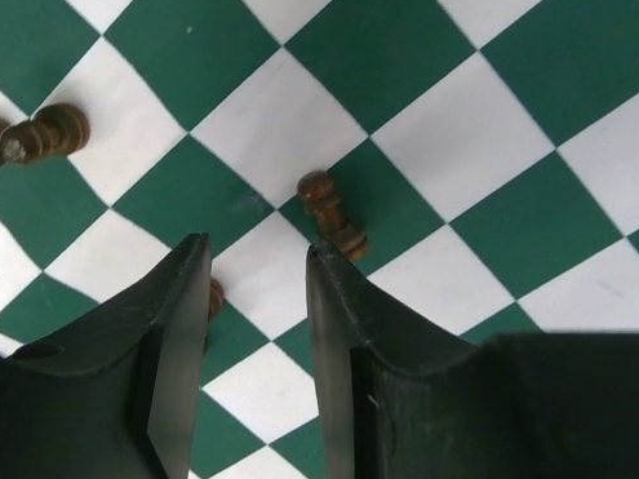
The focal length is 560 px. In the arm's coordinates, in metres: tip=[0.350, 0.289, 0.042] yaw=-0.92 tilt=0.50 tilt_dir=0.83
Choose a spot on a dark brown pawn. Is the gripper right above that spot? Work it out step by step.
Dark brown pawn: at (319, 195)
Going straight down, the gripper lands at: (264, 200)
Offset right in the picture ≈ 0.017 m
Offset up in the picture ≈ 0.007 m
Picture right, in the arm's axes = (cos(yaw), sin(yaw)) = (cos(-0.92), sin(-0.92)) = (0.606, -0.796)
Picture up, in the arm's axes = (-sin(yaw), cos(yaw)) = (0.796, 0.606)
Move = offset right · picture right + offset up · picture up = 0.017 · (0.606, -0.796) + 0.007 · (0.796, 0.606) = (0.016, -0.009) m
New position = tip + move = (0.350, 0.289) + (0.016, -0.009) = (0.366, 0.280) m
Distance to move = √(0.016² + (-0.009)²) = 0.018 m
Lined up (within 0.02 m)? 0.018 < 0.02, so yes
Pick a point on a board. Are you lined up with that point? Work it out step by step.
Board: at (471, 32)
Going straight down, the gripper lands at: (264, 200)
Offset right in the picture ≈ 0.055 m
Offset up in the picture ≈ 0.054 m
Picture right, in the arm's axes = (cos(yaw), sin(yaw)) = (cos(-0.92), sin(-0.92)) = (0.606, -0.796)
Picture up, in the arm's axes = (-sin(yaw), cos(yaw)) = (0.796, 0.606)
Move = offset right · picture right + offset up · picture up = 0.055 · (0.606, -0.796) + 0.054 · (0.796, 0.606) = (0.076, -0.011) m
New position = tip + move = (0.350, 0.289) + (0.076, -0.011) = (0.426, 0.278) m
Distance to move = √(0.076² + (-0.011)²) = 0.077 m
Lined up (within 0.02 m)? 0.077 ≥ 0.02, so no
